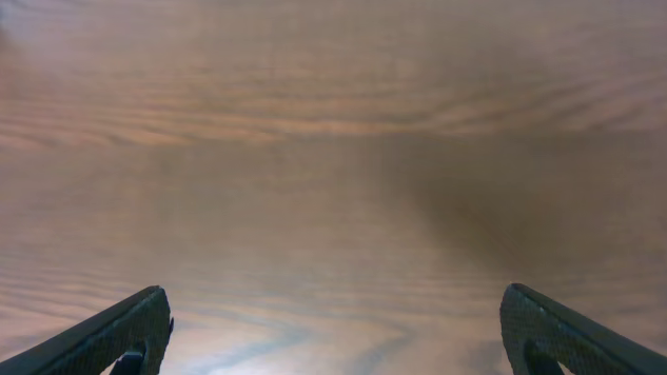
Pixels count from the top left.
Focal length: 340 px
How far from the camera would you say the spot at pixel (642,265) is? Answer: Around 27.2 centimetres.
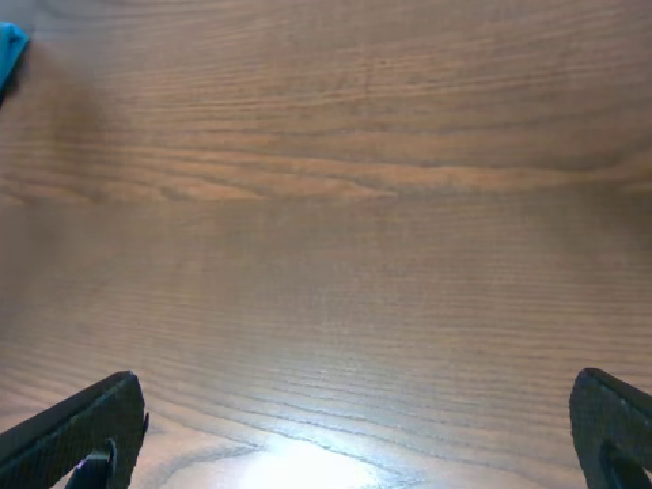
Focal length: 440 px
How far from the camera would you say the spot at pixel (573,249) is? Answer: Around 26.0 centimetres.
